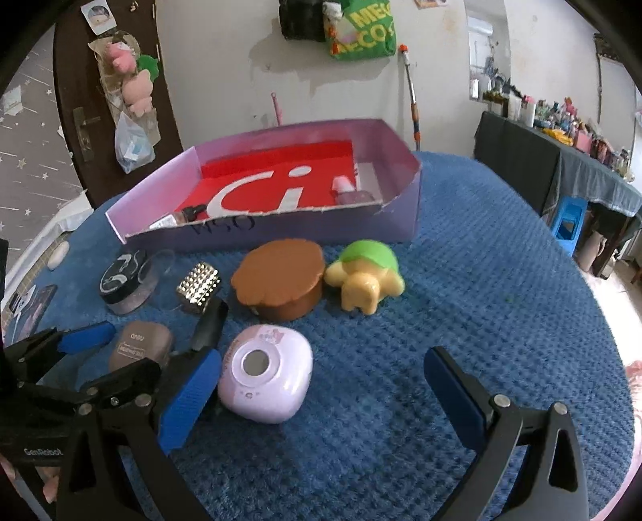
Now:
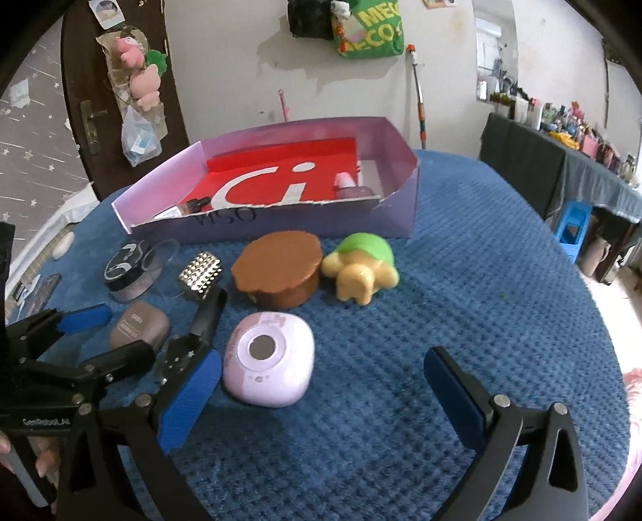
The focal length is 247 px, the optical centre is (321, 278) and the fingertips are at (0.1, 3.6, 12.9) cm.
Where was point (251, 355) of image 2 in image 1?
[244, 370]
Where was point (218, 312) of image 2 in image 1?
[219, 325]
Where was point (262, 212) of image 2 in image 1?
[260, 220]
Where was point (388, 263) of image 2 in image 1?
[393, 271]
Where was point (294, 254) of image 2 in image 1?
[296, 264]
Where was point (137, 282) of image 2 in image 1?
[134, 294]
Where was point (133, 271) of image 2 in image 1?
[129, 283]
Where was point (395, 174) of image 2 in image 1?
[395, 178]
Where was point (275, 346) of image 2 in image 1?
[269, 361]
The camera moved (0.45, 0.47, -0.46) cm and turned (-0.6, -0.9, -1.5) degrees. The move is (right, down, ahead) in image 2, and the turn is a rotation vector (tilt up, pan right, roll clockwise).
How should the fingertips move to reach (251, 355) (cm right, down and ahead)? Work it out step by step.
In image 1: (244, 370)
Lens distortion: too large to triangulate
Depth ≈ 11.0 cm
Right of the camera ≈ -3.3 cm
Down from the camera ≈ 3.7 cm
From the fingertips = (right, down, depth) - fingertips = (-3.3, 3.7, 11.0) - (0.1, 3.6, 12.9) = (-3.4, 0.1, -1.9) cm
Between the fingers? maybe
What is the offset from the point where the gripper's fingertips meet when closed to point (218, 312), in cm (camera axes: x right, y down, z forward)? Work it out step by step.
In image 1: (219, 325)
Lens distortion: small
With the camera's turn undone = (219, 325) rotated by (0.6, 0.9, 1.5) degrees = (223, 319)
Disparity in y = 319 - 312 = 7 px, too small to triangulate
Depth ≈ 15.0 cm
Right of the camera ≈ -6.8 cm
Down from the camera ≈ 2.3 cm
From the fingertips = (right, down, depth) - fingertips = (-6.8, 2.3, 15.0) - (0.1, 3.6, 12.9) = (-6.9, -1.3, 2.1) cm
Between the fingers? no
